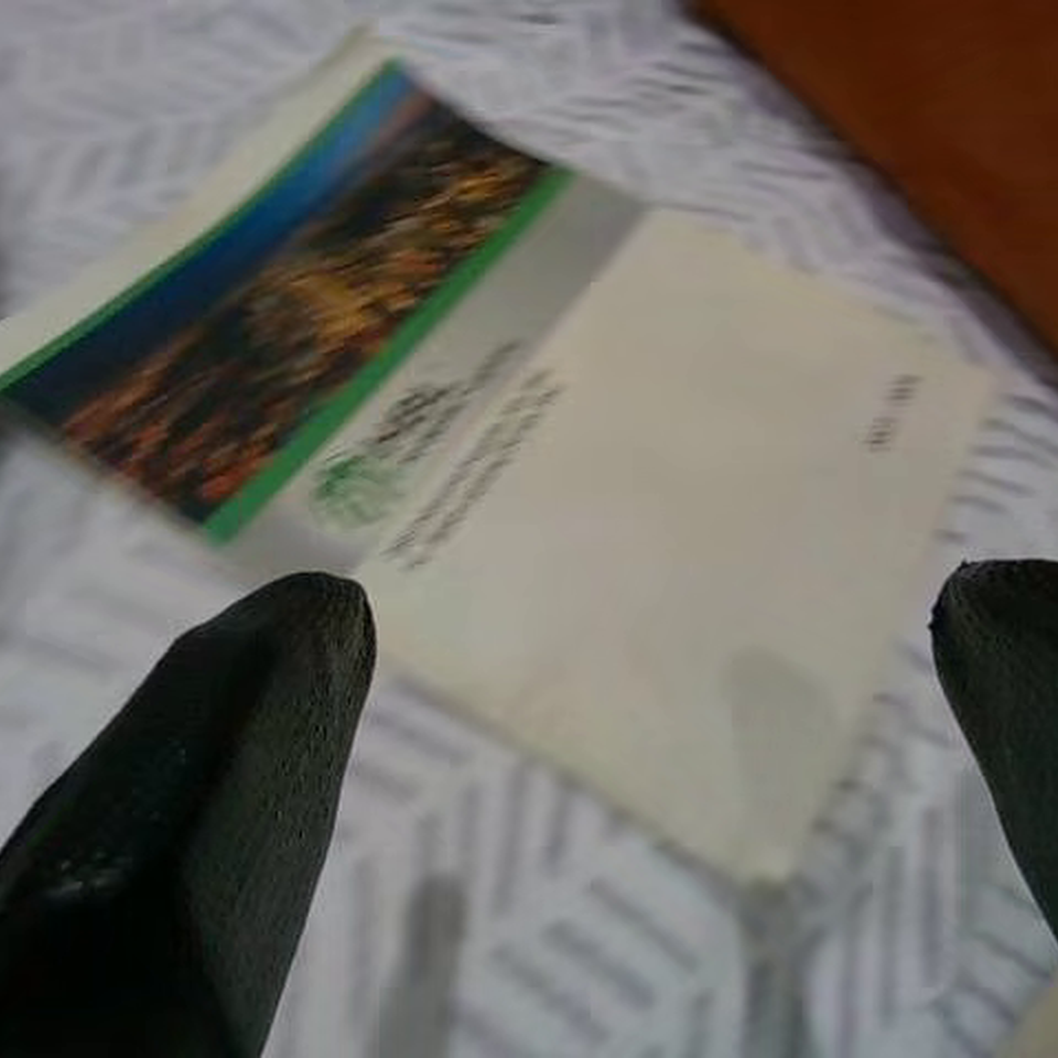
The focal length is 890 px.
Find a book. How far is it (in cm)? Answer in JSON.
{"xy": [627, 472], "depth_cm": 24.9}
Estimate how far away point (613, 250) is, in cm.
28.9
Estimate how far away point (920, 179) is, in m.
0.295
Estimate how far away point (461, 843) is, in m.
0.198
